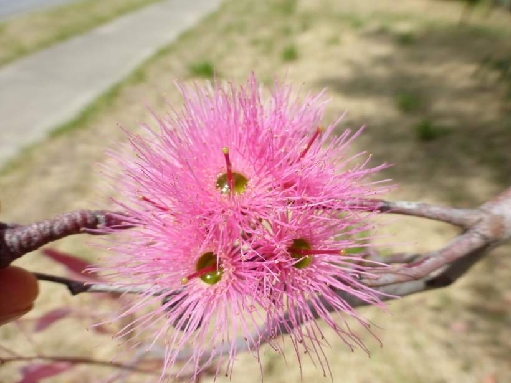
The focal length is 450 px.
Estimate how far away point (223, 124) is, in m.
0.102
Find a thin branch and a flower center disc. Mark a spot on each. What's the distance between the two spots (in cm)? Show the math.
Thin branch: at (424, 210), depth ≈ 9.1 cm
Flower center disc: at (208, 263), depth ≈ 9.7 cm
Gap across the image ≈ 4.6 cm
Depth gap = 9.7 - 9.1 = 0.6 cm
Distance = √(gap across the image² + depth gap²) = √(4.6² + 0.6²) = 4.6 cm
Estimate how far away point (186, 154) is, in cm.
9.8
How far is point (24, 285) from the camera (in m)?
0.096
